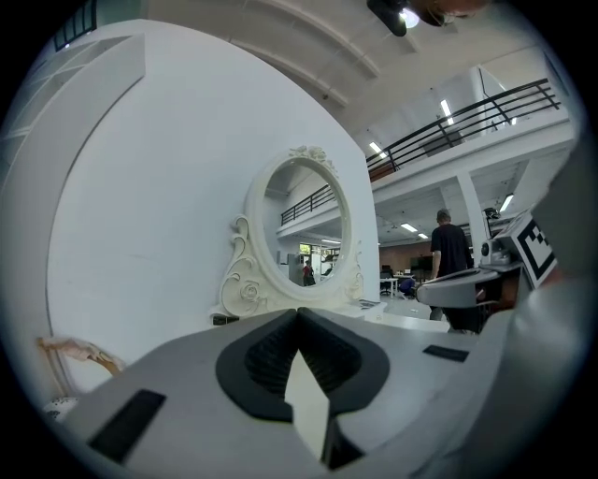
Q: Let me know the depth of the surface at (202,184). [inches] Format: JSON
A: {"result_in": 15.7}
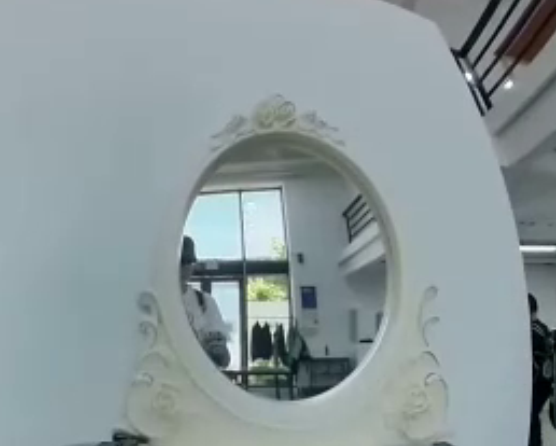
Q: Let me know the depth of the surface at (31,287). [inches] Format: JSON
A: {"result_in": 23.7}
